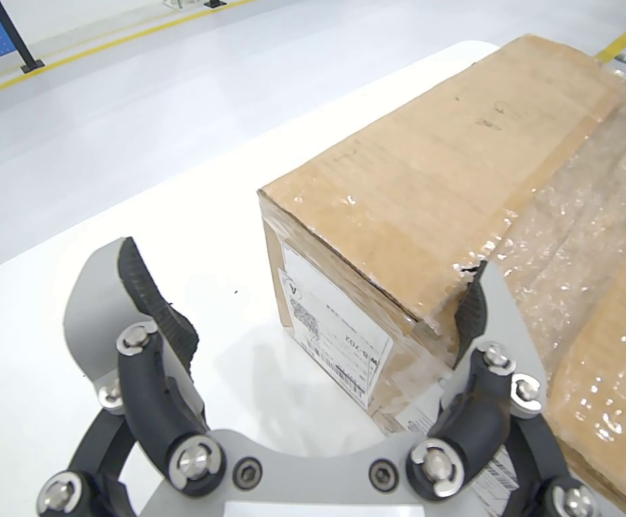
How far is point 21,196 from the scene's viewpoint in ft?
4.419

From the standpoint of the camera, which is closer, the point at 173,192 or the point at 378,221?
the point at 378,221

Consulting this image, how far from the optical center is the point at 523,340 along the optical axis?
8.8 centimetres

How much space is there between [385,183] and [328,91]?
1821mm

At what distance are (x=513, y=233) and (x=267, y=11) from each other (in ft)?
9.744

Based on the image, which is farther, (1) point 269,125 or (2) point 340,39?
(2) point 340,39

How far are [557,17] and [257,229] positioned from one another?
3.347 metres

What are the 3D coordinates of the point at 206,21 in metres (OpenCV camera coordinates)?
(-0.798, -1.768, 2.305)

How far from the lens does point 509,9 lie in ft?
7.838

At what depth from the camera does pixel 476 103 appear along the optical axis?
8.08 inches

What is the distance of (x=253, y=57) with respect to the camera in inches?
77.43

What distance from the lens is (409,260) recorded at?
122mm

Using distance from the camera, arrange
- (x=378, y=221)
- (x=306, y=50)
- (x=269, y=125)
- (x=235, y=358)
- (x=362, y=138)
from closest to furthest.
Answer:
(x=378, y=221) < (x=362, y=138) < (x=235, y=358) < (x=269, y=125) < (x=306, y=50)

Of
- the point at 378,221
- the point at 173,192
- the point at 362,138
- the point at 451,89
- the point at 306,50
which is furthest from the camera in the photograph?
the point at 306,50

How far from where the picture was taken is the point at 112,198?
1329 mm

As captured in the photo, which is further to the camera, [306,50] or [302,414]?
[306,50]

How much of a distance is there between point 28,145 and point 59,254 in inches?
69.65

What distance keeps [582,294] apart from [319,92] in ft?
6.095

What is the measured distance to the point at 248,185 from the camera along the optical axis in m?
0.391

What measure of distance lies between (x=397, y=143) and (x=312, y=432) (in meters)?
0.211

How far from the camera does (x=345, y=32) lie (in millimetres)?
2149

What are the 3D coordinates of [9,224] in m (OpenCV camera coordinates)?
(-1.249, -0.139, 1.260)

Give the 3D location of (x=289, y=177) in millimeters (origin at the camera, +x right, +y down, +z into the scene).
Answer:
(-11, -37, 146)
